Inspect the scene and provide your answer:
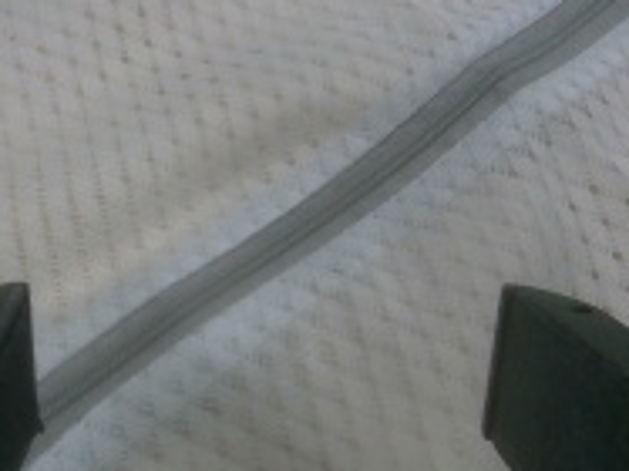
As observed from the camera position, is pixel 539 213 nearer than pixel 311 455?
No

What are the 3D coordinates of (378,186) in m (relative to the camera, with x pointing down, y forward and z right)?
(-0.011, 0.167, 0.013)

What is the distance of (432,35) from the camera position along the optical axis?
0.19 m

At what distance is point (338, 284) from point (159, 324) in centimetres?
3.8

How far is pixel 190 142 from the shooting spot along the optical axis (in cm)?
16.6

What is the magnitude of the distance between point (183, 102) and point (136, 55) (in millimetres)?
18

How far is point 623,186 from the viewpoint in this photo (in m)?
0.18

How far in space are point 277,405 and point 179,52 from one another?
88mm

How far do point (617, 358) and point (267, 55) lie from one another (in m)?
0.12

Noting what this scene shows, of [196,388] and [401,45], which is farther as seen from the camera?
[401,45]

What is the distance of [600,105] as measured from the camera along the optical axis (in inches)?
7.28

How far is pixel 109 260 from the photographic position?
0.15 m

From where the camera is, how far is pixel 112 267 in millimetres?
152

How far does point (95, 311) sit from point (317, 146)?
0.06 metres

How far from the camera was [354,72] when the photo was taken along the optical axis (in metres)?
0.18

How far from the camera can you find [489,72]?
0.605 feet

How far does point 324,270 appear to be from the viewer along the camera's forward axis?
6.12 inches

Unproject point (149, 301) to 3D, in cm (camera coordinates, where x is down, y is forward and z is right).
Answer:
(1.4, 14.9, -3.4)

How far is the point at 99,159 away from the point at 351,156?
57mm

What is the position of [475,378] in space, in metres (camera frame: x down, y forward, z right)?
(0.029, 0.151, 0.031)

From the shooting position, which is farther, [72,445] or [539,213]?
[539,213]
